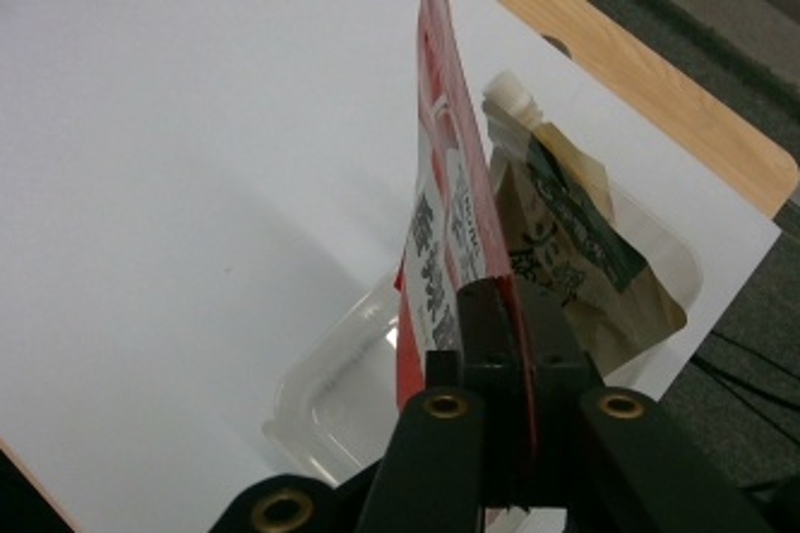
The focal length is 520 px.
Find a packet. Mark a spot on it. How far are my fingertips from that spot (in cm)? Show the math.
Where the fingertips would meet: at (496, 318), depth ~ 11.2 cm
Packet: at (570, 255), depth ~ 25.9 cm
Ahead = object depth - fingertip depth = 25.9 - 11.2 = 14.7 cm
Right of the fingertips ~ 4.8 cm
Down from the fingertips ~ -2.2 cm
Straight-line distance = sqrt(ahead**2 + right**2 + down**2) = sqrt(14.7**2 + 4.8**2 + (-2.2)**2) = 15.6 cm
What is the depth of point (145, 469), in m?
0.316
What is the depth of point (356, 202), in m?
0.390
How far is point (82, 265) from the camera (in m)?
0.352
